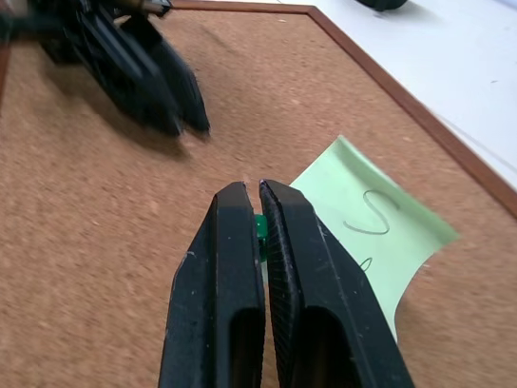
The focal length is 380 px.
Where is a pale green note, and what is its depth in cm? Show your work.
Pixel: (390, 233)
Opposite edges: (308, 167), (413, 273)
Apparent size = √((413 - 308)² + (273 - 167)²) = 149 px
Actual size ≈ 6.7 cm
Distance = focal length · actual size / apparent size = 380 · 6.7 / 149 = 17.1 cm
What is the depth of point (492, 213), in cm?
20.0
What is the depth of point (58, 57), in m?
0.221
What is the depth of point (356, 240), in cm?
15.8
